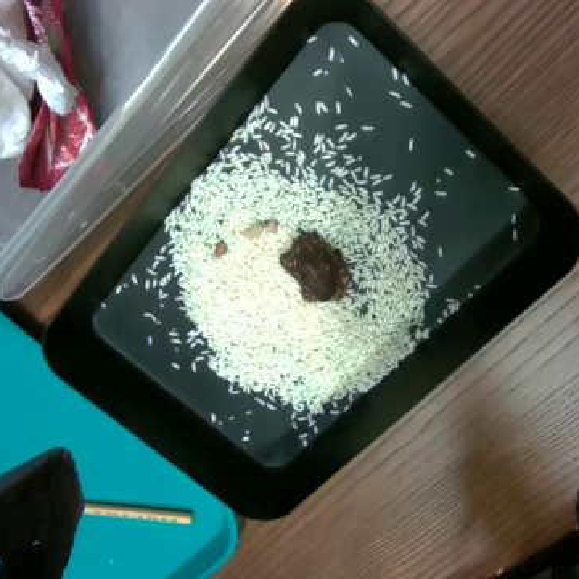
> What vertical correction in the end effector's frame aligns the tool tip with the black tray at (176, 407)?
Move 151 mm down.
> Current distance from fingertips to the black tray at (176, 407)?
My estimate: 285 mm.
